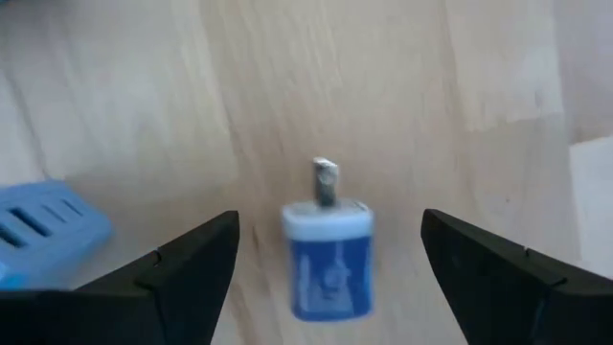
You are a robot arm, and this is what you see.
**Question:** what is distance of the blue clip at x=327, y=258 to the camera
A. 18 centimeters
B. 33 centimeters
C. 10 centimeters
**Answer:** C. 10 centimeters

**Question:** Checking: how far is the surface at x=48, y=80 from the blue clip at x=327, y=258?
A. 11 centimeters
B. 24 centimeters
**Answer:** A. 11 centimeters

**Question:** Please tell me the depth of the surface at x=254, y=218 as seen from the camera.
A. 12 centimeters
B. 7 centimeters
**Answer:** A. 12 centimeters

**Question:** For this image, is the surface at x=454, y=131 less than 10 centimeters away from the camera?
A. Yes
B. No
**Answer:** B. No

**Question:** Now determine: the surface at x=428, y=319 or the surface at x=48, y=80, which is farther from the camera?
A. the surface at x=48, y=80
B. the surface at x=428, y=319
**Answer:** B. the surface at x=428, y=319

